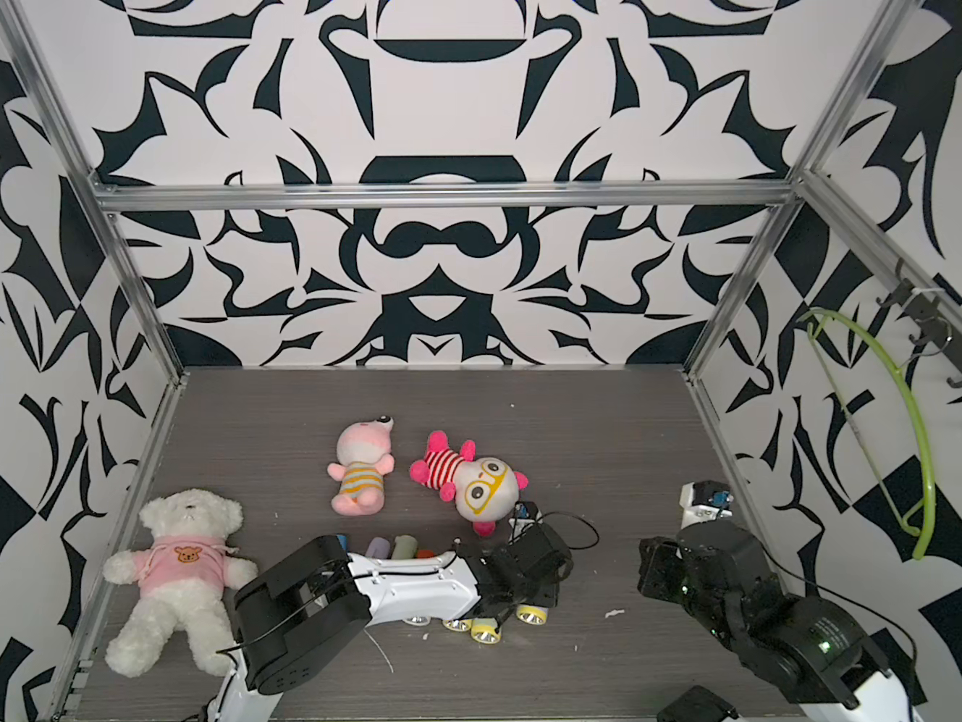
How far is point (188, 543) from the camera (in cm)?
86.3
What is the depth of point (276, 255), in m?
1.05
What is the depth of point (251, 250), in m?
1.04
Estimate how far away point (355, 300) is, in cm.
113.4
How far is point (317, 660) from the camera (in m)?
0.48
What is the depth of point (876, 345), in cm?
75.2
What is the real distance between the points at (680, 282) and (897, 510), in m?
0.56
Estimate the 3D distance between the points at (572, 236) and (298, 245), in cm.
51.5
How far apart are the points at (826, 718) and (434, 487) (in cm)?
63.9
